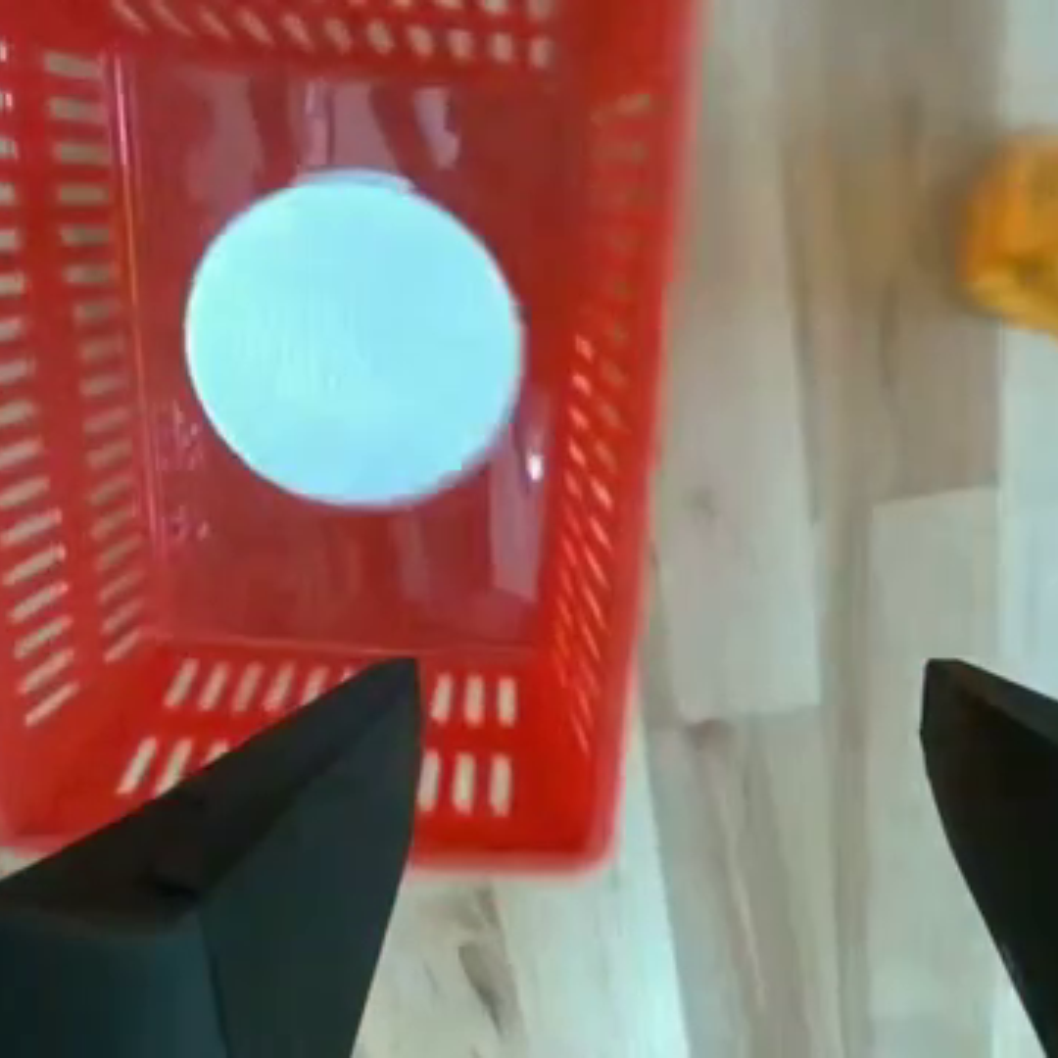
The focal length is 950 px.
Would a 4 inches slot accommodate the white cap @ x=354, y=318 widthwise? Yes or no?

Yes.

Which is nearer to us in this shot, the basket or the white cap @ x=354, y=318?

The white cap.

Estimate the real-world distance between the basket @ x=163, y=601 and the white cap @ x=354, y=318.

~4.5 inches.

